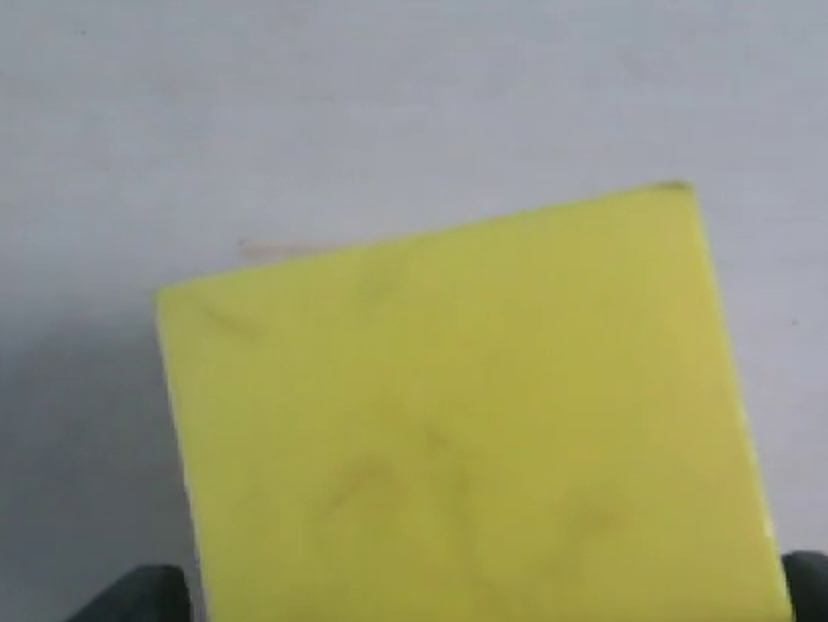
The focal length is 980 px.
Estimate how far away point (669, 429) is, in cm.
10.2
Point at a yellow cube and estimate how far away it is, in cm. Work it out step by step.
Position in the image: (493, 575)
Edges: (202, 568), (752, 458)
Span in the image = √((752 - 202)² + (568 - 458)²) = 561 px
Real span ≈ 5.8 cm
Depth = focal length × real span / span in the image = 980 × 5.8 / 561 = 10.1 cm
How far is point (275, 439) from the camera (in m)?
0.10
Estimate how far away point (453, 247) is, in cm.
10.5
